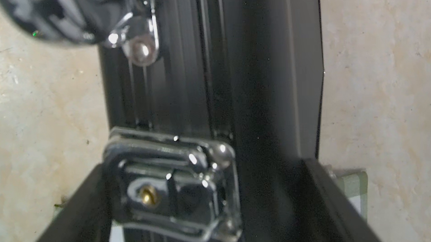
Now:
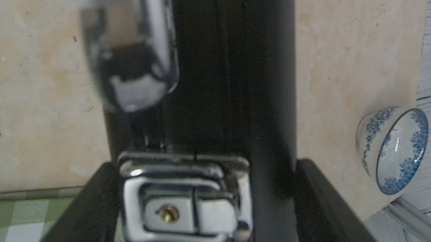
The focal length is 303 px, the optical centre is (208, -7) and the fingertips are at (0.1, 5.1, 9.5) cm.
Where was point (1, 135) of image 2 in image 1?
[89, 142]
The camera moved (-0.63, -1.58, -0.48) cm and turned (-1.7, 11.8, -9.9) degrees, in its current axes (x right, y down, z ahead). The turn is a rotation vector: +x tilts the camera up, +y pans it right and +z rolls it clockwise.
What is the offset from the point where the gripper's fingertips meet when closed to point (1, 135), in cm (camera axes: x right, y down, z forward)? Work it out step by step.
Same point in image 1: (89, 142)
Lens distortion: small, but non-square pixels can throw off triangulation
Estimated depth ≈ 23.2 cm
Right of the camera ≈ -15.9 cm
Down from the camera ≈ 10.1 cm
From the fingertips = (right, down, depth) - fingertips = (-15.9, 10.1, 23.2) - (0.1, 5.1, 9.5) = (-16.0, 5.0, 13.7) cm
If I closed now, would that point be between the fingertips? no
